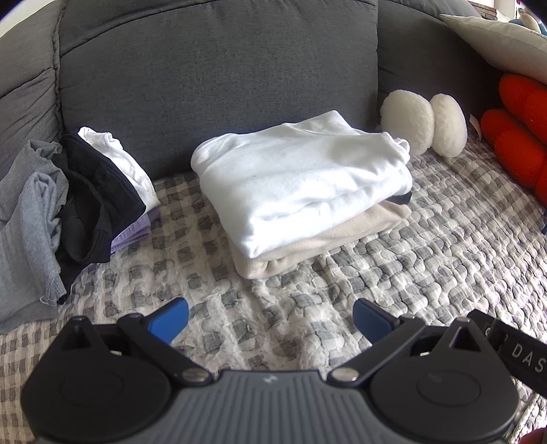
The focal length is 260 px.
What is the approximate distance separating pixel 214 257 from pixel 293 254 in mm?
86

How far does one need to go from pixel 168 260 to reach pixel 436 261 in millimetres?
300

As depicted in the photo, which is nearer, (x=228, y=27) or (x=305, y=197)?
(x=305, y=197)

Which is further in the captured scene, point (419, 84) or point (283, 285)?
point (419, 84)

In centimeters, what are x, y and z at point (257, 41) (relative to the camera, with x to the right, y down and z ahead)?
(-1.7, -27.4, 27.4)

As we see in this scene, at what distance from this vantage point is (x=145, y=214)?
282 mm

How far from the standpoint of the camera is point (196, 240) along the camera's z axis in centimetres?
28.5

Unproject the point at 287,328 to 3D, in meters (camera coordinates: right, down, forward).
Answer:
(0.016, 0.077, 0.215)

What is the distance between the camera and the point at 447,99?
293 millimetres

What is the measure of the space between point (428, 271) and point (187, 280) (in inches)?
10.09

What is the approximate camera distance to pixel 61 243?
0.224 m

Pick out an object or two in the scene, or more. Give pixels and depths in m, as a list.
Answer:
- folded white garment (301, 178): 0.199 m

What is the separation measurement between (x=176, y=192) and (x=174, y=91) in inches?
5.61

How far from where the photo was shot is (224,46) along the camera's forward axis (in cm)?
26.9

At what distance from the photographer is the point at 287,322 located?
219 mm

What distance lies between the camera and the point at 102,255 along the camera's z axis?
0.723 ft

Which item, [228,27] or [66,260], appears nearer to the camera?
[66,260]

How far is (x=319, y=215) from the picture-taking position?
0.709ft
